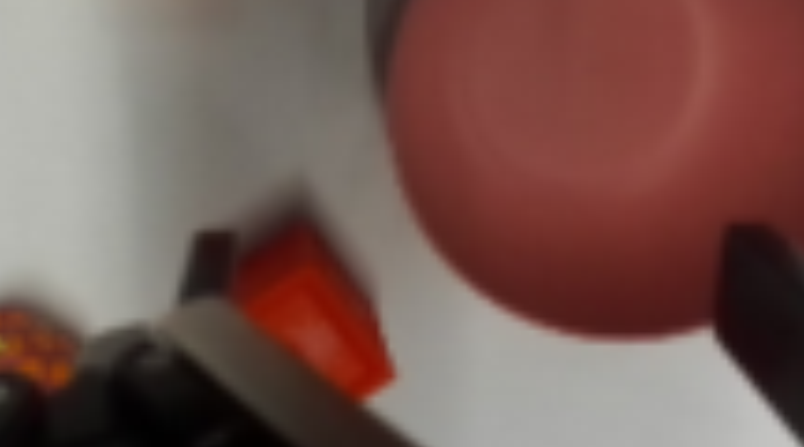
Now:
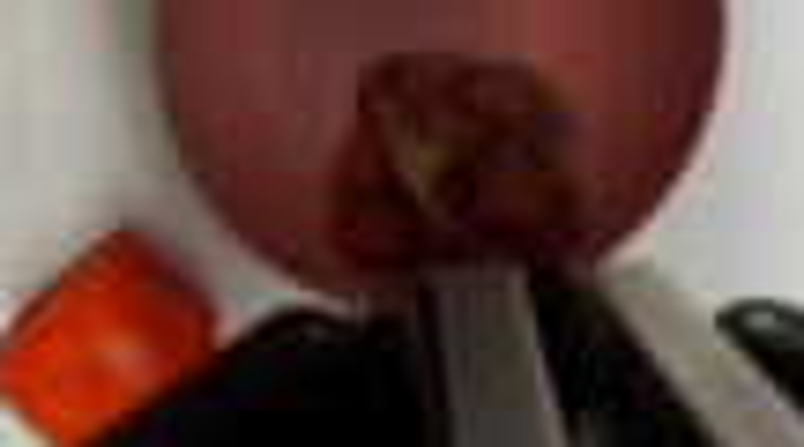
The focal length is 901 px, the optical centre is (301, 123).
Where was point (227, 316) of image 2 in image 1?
[384, 315]
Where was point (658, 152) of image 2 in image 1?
out of view
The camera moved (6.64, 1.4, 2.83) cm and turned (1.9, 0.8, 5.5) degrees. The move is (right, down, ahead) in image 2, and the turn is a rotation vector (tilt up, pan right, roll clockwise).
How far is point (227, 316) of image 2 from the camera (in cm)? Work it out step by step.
Match in image 1: (384, 315)
Lens distortion: small
Corrected for the turn = (384, 315) rotated by (-1.9, -0.8, -5.5) degrees = (391, 338)
Disparity in x = 391 - 227 = 164 px
Pixels from centre = 391 - 301 = 90 px
Depth = (focal length * move right - pixels from centre * move ahead) / disparity = (901 * 6.64 - 90 * 2.83) / 164 = (5982.64 - 254.7) / 164 = 5727.94 / 164 = 34.9 cm
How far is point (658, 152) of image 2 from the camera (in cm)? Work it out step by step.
Match in image 1: out of view, so can't triangulate
Depth by eye ~ 28.8 cm
